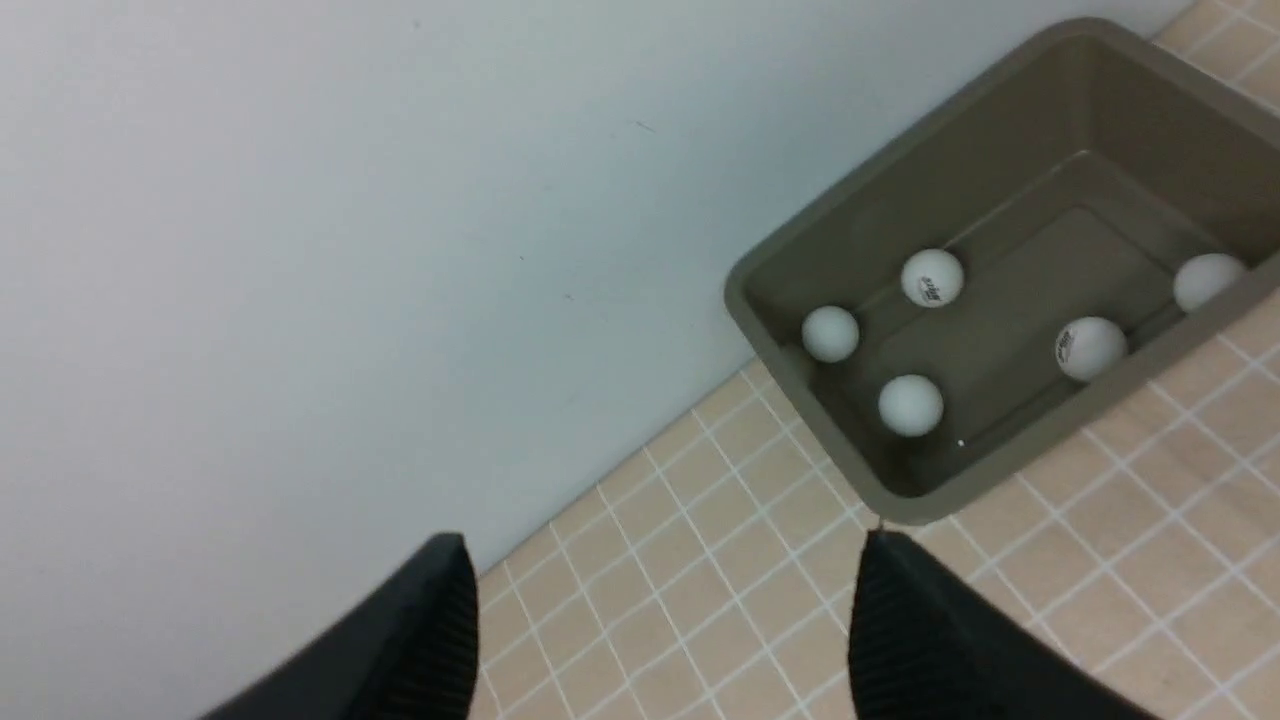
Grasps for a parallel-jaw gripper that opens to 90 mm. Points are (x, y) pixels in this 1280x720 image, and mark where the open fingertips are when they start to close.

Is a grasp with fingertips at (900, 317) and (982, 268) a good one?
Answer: Yes

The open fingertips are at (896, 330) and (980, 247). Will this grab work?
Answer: Yes

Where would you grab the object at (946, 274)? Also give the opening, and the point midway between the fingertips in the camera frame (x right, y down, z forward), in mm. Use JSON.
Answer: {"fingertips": [[895, 306], [979, 272]], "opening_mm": 60, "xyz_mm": [205, -58, 634]}

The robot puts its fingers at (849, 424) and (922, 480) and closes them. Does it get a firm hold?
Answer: No

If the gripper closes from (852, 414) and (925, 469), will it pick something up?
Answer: No

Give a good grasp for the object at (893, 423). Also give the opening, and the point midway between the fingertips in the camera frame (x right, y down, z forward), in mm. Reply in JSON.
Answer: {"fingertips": [[888, 377], [943, 462]], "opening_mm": 74, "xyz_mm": [179, 31, 598]}

